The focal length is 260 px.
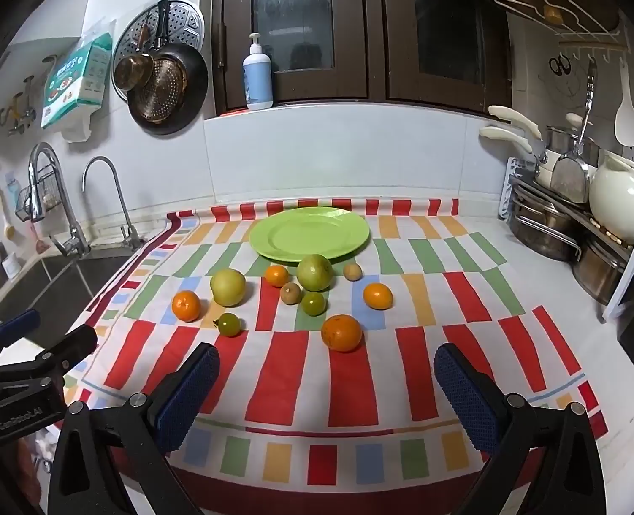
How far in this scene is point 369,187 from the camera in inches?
21.95

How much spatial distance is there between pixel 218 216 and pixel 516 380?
25.04 inches

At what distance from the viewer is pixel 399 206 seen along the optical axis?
0.55 metres

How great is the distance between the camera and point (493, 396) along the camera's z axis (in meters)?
0.06

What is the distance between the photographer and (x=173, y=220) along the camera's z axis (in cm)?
59.0

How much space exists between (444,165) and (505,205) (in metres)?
0.19

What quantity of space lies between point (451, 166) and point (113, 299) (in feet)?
2.42

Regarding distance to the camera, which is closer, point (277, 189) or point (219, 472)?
point (219, 472)

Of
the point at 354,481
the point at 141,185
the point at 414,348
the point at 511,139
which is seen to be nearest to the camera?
the point at 354,481

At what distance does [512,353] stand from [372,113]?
491 mm

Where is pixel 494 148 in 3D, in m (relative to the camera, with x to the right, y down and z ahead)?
(0.421, -0.267, 0.475)

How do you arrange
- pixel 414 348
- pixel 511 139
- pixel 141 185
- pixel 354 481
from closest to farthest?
pixel 354 481 → pixel 414 348 → pixel 511 139 → pixel 141 185

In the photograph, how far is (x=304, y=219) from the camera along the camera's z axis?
0.54 meters

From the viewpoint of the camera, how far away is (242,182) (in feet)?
1.85

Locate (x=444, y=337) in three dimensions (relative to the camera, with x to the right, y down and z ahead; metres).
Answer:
(0.146, 0.091, 0.262)

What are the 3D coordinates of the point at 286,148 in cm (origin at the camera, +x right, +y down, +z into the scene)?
(-6.7, -23.4, 52.0)

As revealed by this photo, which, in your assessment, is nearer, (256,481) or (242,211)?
(256,481)

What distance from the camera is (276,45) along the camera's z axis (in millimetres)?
453

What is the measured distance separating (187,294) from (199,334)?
0.176 ft

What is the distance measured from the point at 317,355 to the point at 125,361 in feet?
0.81

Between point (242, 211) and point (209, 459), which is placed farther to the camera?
point (242, 211)

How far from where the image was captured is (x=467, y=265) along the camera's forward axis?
14.90 inches

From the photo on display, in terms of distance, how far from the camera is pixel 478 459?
0.14m
